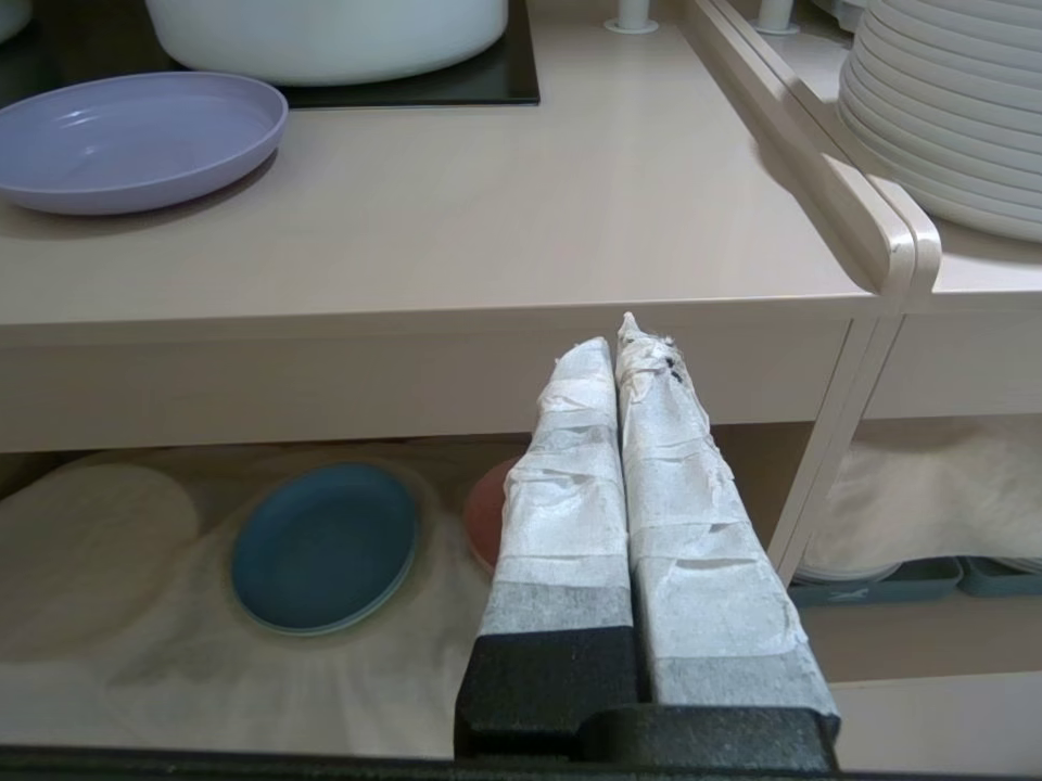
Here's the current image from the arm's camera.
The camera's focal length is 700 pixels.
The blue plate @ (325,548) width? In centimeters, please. 19.3 centimeters
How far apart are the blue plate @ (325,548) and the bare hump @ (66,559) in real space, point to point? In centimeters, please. 26.9 centimeters
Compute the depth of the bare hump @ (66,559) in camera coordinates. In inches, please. 28.1 inches
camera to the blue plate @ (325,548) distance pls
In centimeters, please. 71.6 centimeters
